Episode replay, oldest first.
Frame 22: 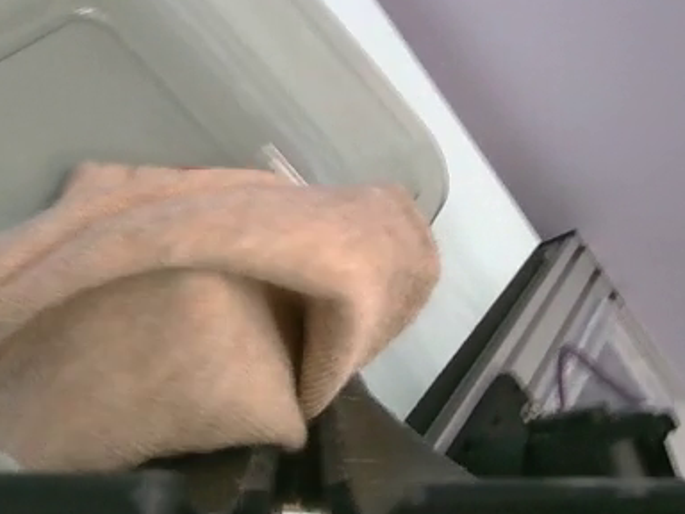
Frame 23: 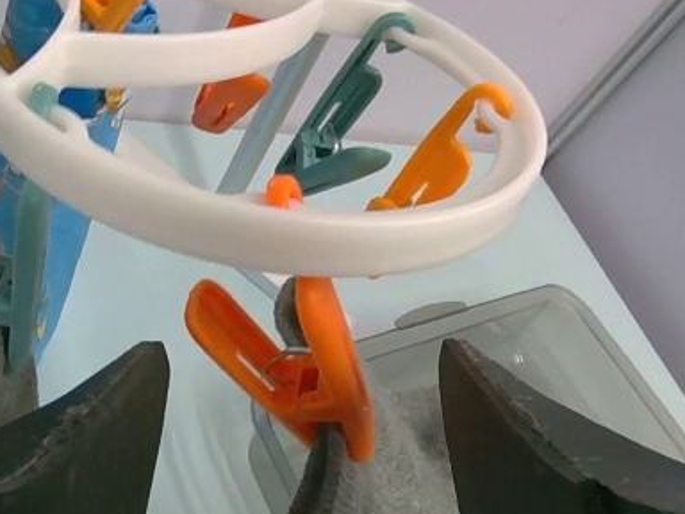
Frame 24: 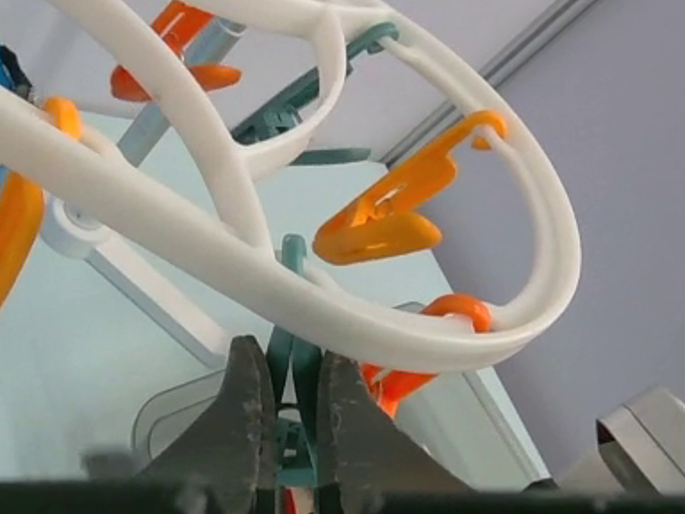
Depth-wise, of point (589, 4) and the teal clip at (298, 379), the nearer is the teal clip at (298, 379).
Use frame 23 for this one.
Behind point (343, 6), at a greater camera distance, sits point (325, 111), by 34 mm.
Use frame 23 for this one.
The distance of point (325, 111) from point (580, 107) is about 913 mm.
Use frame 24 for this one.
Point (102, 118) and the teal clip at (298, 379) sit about 668 mm from each other.
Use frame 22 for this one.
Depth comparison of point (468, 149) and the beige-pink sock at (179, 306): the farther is point (468, 149).
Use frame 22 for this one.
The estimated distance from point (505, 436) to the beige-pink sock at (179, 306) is 452 mm.
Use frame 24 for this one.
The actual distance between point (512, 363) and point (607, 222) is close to 240 mm.
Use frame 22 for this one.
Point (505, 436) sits 501 mm from the camera.
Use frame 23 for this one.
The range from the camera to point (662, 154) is 975 mm.
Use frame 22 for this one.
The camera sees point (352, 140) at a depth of 486 mm.
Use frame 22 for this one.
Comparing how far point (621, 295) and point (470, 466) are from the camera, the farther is point (621, 295).
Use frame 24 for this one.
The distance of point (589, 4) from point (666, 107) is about 176 mm.
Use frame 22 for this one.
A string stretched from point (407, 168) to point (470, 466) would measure 212 mm.
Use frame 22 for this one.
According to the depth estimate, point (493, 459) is 476 mm from the camera.
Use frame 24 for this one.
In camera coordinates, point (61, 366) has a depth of 525 mm.
